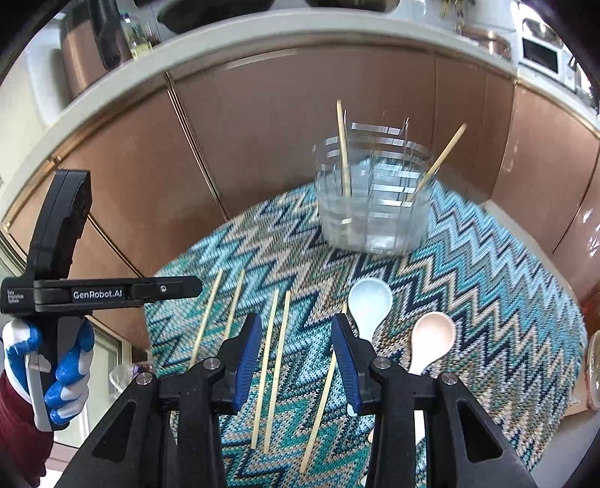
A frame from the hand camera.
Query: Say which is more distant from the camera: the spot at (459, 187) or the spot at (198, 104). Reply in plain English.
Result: My answer is the spot at (459, 187).
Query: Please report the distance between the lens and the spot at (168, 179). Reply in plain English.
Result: I'd estimate 13.7 inches.
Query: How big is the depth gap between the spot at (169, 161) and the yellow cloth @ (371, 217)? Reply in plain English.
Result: This photo doesn't show any yellow cloth.
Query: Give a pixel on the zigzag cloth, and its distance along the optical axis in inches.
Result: (487, 285), 9.3 inches
